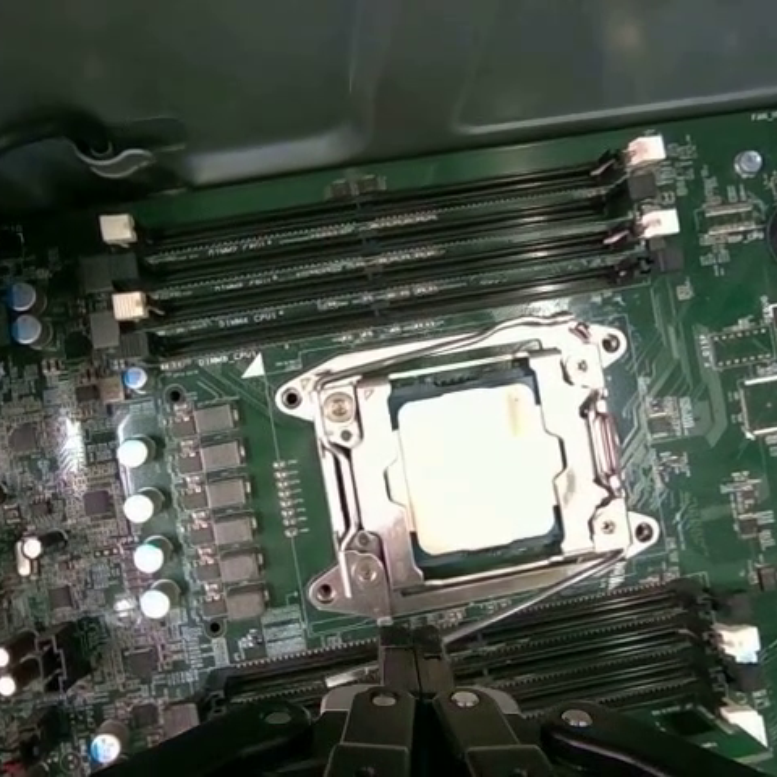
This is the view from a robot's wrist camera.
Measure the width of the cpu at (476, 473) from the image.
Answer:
4.4cm
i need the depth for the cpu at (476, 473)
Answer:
17.6cm
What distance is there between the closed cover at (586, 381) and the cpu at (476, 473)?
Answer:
4.1cm
